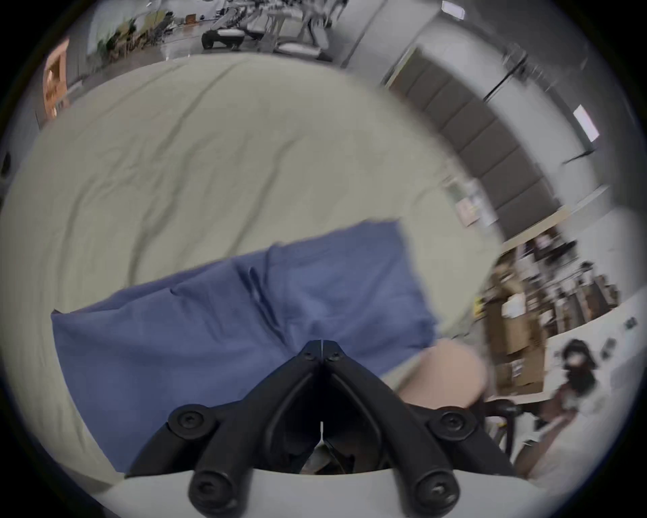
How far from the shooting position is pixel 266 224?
0.197m

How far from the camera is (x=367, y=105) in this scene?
0.514 m

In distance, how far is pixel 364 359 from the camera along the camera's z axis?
0.188m

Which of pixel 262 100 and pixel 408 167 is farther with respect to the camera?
pixel 408 167

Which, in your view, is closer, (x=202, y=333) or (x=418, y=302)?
(x=202, y=333)

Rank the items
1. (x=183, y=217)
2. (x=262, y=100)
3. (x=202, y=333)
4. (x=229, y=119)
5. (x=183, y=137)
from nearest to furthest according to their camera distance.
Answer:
(x=202, y=333) → (x=183, y=217) → (x=183, y=137) → (x=229, y=119) → (x=262, y=100)

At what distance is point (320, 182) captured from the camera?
0.256 metres

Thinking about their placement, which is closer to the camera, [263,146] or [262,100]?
[263,146]

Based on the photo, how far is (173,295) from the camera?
0.128 meters

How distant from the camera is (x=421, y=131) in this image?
0.694 metres

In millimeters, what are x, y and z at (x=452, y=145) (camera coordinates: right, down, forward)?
(638, -567, 694)

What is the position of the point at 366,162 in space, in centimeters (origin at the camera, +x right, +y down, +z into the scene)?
(8.2, -18.8, 33.3)

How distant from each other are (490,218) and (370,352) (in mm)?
910

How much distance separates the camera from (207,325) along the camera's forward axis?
0.445 ft

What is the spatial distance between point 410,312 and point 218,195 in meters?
0.281

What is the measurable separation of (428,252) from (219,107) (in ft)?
1.523

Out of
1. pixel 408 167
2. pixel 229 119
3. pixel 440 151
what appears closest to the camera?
pixel 229 119

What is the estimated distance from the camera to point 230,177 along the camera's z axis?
0.646ft

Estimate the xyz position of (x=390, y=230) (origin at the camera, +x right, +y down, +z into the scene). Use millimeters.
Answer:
(104, -45, 285)

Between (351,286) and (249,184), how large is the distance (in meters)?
0.168

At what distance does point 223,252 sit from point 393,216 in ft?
0.870

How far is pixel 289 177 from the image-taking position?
0.767 feet

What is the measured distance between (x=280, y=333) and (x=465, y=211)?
0.679 metres
